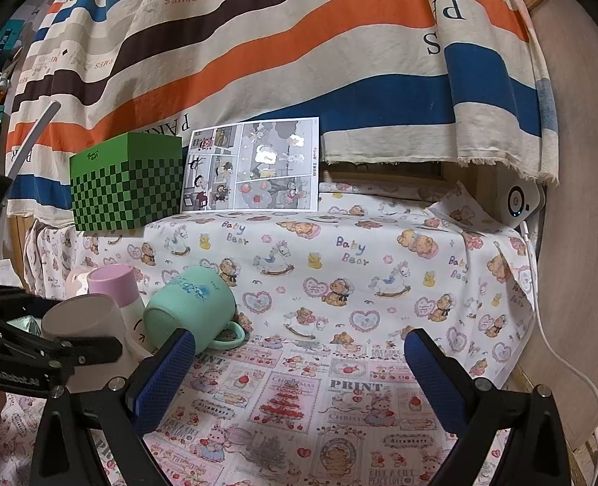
> In this photo, does the spot at (309, 175) lie less than 0.6 m from the point the shot was taken from?
Yep.
> Locate the comic sheet and estimate the distance from the camera (meters).
(255, 166), 0.38 m
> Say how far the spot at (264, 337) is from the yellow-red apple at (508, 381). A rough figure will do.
I can't tell, because I don't see any yellow-red apple.
> What's the camera's distance to the spot at (347, 448)? A rough figure will do.
Estimated at 0.15 m.
